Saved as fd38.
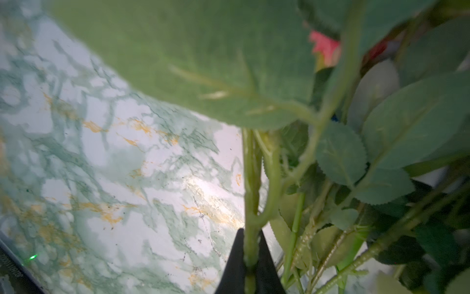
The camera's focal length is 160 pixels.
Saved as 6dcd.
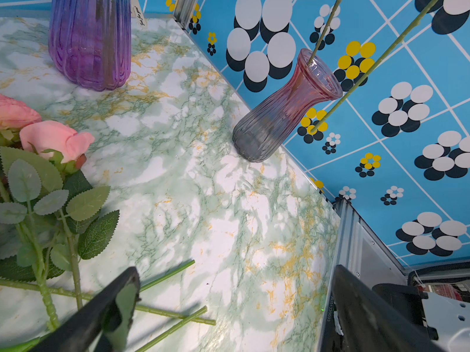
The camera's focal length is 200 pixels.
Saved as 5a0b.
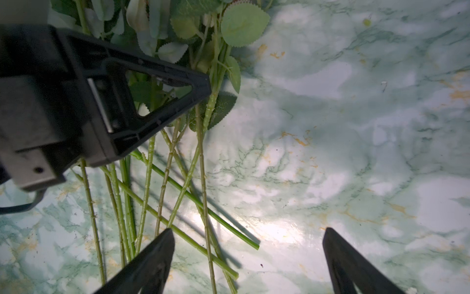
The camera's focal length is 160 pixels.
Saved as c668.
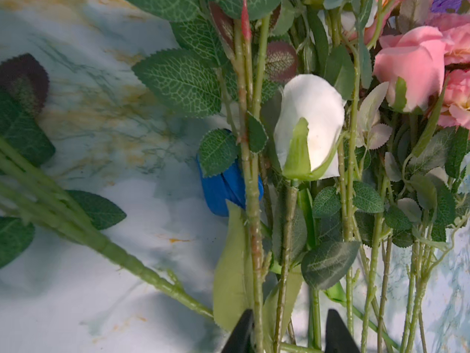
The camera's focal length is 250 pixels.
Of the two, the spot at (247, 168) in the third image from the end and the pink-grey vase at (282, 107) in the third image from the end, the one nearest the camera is the pink-grey vase at (282, 107) in the third image from the end.
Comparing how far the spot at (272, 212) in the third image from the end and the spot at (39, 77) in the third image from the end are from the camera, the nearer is the spot at (39, 77) in the third image from the end.
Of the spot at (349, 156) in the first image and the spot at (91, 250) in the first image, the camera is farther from the spot at (91, 250) in the first image.
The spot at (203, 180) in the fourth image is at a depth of 15.4 cm.
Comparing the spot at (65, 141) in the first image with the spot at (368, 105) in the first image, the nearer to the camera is the spot at (368, 105) in the first image.
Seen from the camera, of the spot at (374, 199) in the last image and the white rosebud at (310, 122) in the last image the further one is the spot at (374, 199) in the last image.
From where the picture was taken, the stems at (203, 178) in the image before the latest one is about 18.1 cm away.
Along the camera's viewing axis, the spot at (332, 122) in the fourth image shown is 13.9 cm out.
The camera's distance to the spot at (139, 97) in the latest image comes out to 15.0 cm.
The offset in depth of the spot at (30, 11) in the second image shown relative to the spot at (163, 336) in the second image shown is 8.2 cm.
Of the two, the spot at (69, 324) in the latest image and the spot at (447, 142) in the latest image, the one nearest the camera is the spot at (69, 324) in the latest image.
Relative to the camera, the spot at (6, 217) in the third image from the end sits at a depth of 18.9 cm.
